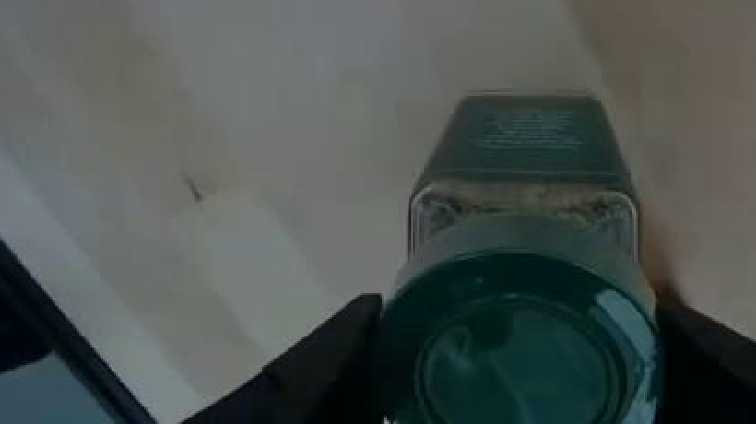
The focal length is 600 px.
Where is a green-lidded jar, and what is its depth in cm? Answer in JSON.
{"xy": [520, 367], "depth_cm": 8.6}
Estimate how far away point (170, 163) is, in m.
0.222
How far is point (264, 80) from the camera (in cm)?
20.3
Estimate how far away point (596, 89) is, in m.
0.186
